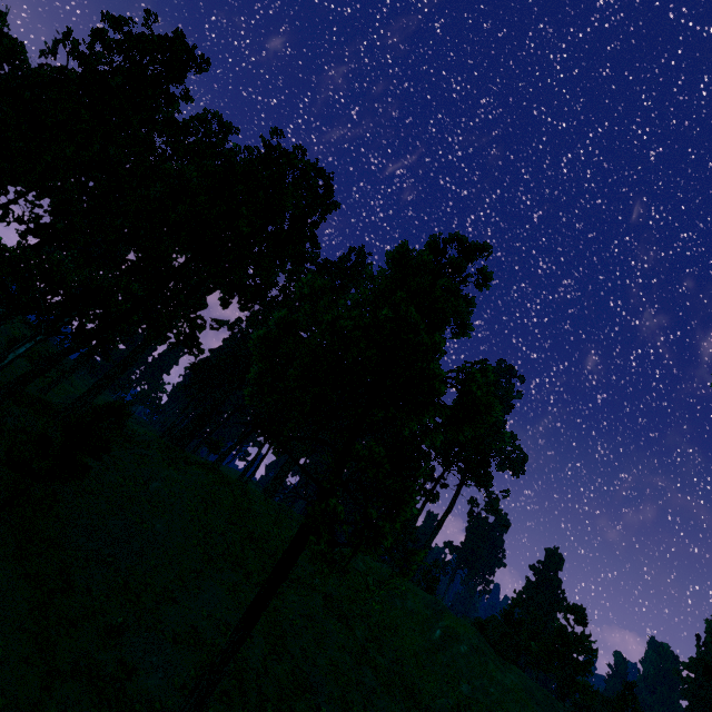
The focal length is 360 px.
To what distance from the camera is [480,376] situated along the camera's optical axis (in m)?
10.3

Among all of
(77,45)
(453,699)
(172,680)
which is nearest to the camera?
(172,680)

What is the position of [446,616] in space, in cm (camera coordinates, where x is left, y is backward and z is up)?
(-880, -3456, -2533)

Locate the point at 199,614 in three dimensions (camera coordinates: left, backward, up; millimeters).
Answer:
(8027, -18281, -13282)

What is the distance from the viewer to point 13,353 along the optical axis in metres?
25.0

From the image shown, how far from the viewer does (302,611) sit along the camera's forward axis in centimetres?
2441

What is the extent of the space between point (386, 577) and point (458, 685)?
10.2 m

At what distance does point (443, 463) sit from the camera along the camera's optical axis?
49.4 metres

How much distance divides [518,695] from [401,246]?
120ft

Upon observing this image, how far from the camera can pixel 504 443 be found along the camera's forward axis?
37.2ft

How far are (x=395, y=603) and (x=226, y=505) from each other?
19.2 m

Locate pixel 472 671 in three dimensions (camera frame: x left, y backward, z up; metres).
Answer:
(-9.56, -29.28, -25.94)

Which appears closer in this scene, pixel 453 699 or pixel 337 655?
pixel 337 655

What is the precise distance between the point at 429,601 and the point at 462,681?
8.20m

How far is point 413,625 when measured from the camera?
3219 cm

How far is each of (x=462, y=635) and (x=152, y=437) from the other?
3322 centimetres

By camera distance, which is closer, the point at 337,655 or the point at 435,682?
the point at 337,655

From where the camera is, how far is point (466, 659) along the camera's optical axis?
3023 cm

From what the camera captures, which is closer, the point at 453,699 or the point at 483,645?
the point at 453,699

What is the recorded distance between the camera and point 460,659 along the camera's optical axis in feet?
98.5

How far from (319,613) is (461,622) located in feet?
56.4

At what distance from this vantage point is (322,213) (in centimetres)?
4281

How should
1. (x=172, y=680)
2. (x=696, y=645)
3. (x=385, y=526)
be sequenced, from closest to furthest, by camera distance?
1. (x=385, y=526)
2. (x=172, y=680)
3. (x=696, y=645)
